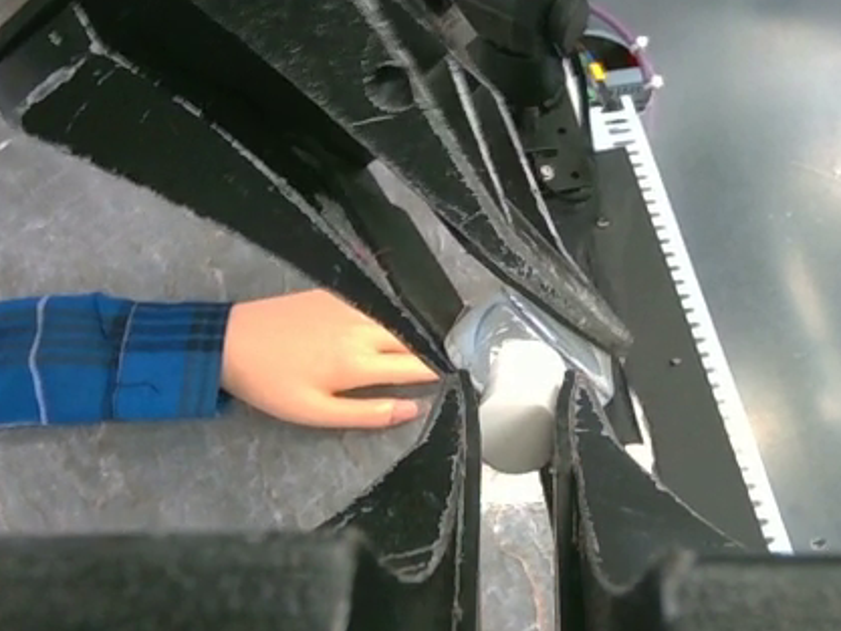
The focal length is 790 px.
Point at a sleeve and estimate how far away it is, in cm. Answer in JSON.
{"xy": [49, 361], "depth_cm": 43.4}
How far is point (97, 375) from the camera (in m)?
0.433
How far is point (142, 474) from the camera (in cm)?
45.9
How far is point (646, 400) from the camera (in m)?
0.497
